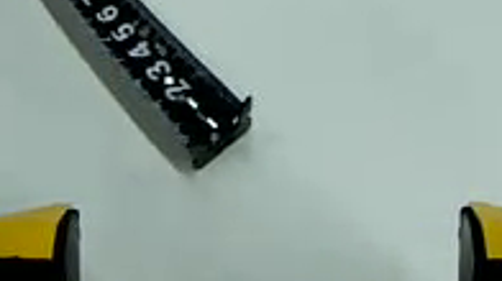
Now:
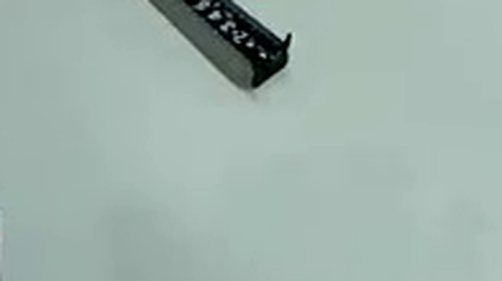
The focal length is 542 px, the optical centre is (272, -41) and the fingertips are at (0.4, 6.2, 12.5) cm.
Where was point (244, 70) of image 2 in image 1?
[182, 147]
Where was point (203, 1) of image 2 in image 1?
[124, 25]
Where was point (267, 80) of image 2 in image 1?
[215, 158]
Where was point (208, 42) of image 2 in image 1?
[133, 99]
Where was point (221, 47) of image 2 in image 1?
[150, 109]
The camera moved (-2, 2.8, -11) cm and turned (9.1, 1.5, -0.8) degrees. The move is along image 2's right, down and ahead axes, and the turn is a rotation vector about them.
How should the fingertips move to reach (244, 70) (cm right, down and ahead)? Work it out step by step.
Same point in image 1: (182, 147)
Lens distortion: large, but it has little effect on this depth
Without the rotation = (182, 147) rotated by (-9.1, -1.5, 0.8) degrees = (157, 250)
Disparity in y = 250 − 70 = 180 px
Pixels from centre = 250 − (-41) = 291 px
Depth = (focal length × move down − pixels from centre × move ahead) ÷ disparity = (542 × 2.8 − 291 × (-11)) ÷ 180 = (1517.6 − (-3201)) ÷ 180 = 4718.6 ÷ 180 = 26.2 cm
Right of the camera = (x − centre x) × depth ÷ focal length = (244 − 272) × 26.2 ÷ 542 = -1.4 cm
Down from the camera = (y − centre y) × depth ÷ focal length = (70 − (-41)) × 26.2 ÷ 542 = 5.4 cm
From the fingertips = (right, down, depth) − fingertips = (-1.4, 5.4, 26.2) − (0.4, 6.2, 12.5) = (-1.8, -0.8, 13.7) cm
Is that point where the fingertips would close? no
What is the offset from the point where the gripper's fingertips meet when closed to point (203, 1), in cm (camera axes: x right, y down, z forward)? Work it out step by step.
Same point in image 1: (124, 25)
Lens distortion: small
Without the rotation = (124, 25) rotated by (-9.1, -1.5, 0.8) degrees = (102, 113)
Disparity in y = 113 − 1 = 112 px
Pixels from centre = 113 − (-41) = 154 px
Depth = (focal length × move down − pixels from centre × move ahead) ÷ disparity = (542 × 2.8 − 154 × (-11)) ÷ 112 = (1517.6 − (-1694)) ÷ 112 = 3211.6 ÷ 112 = 28.7 cm
Right of the camera = (x − centre x) × depth ÷ focal length = (203 − 272) × 28.7 ÷ 542 = -3.7 cm
Down from the camera = (y − centre y) × depth ÷ focal length = (1 − (-41)) × 28.7 ÷ 542 = 2.2 cm
From the fingertips = (right, down, depth) − fingertips = (-3.7, 2.2, 28.7) − (0.4, 6.2, 12.5) = (-4.1, -4.0, 16.2) cm
Is that point where the fingertips would close? no
